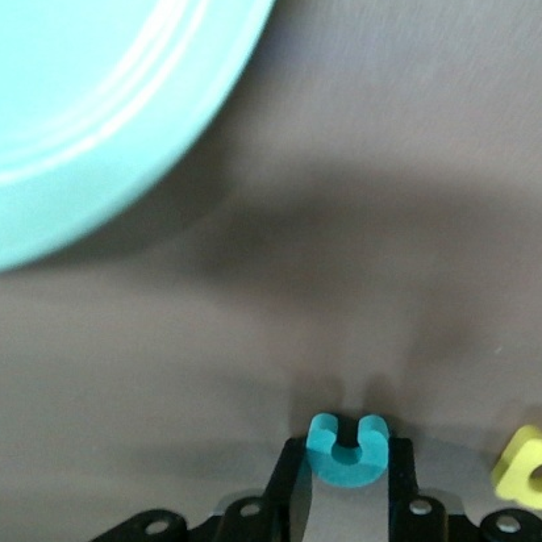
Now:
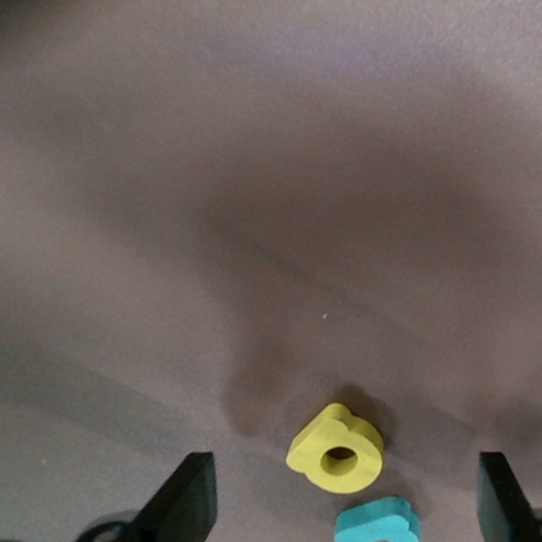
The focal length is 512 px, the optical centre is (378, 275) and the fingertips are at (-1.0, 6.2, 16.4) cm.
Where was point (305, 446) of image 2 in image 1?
[511, 473]
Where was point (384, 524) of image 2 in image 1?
out of view
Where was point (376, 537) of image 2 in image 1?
out of view
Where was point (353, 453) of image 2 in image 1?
out of view
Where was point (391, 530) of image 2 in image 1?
out of view
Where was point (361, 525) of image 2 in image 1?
out of view
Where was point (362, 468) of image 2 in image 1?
out of view
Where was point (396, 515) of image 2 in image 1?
out of view
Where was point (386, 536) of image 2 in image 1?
out of view
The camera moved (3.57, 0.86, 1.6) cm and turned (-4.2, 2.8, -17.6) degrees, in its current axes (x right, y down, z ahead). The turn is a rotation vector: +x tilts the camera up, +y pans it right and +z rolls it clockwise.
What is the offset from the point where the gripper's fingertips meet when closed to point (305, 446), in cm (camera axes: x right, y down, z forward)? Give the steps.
Same point in image 1: (511, 473)
Lens distortion: small
With the camera's turn undone = (511, 473) rotated by (4.2, -2.8, 17.6) degrees = (424, 456)
Shift in x = 424 − 305 = 119 px
Pixels from centre = 424 − 378 = 46 px
Depth = (focal length × move right − pixels from centre × move ahead) ÷ shift = (512 × 3.57 − 46 × 1.6) ÷ 119 = (1827.84 − 73.6) ÷ 119 = 1754.24 ÷ 119 = 14.7 cm
Right of the camera = (x − centre x) × depth ÷ focal length = (305 − 378) × 14.7 ÷ 512 = -2.1 cm
Down from the camera = (y − centre y) × depth ÷ focal length = (446 − 275) × 14.7 ÷ 512 = 4.9 cm
Offset = (right, down, depth) − fingertips = (-2.1, 4.9, 14.7) − (-1.0, 6.2, 16.4) = (-1.1, -1.3, -1.7) cm
Between the fingers? maybe
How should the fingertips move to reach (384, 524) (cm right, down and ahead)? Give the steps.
Same point in image 1: out of view, so can't triangulate
Estimated depth ≈ 15.6 cm
Right of the camera = (x − centre x) × depth ÷ focal length = (384 − 378) × 15.6 ÷ 512 = 0.2 cm
Down from the camera = (y − centre y) × depth ÷ focal length = (524 − 275) × 15.6 ÷ 512 = 7.6 cm
Offset = (right, down, depth) − fingertips = (0.2, 7.6, 15.6) − (-1.0, 6.2, 16.4) = (1.2, 1.4, -0.8) cm
Between the fingers? maybe
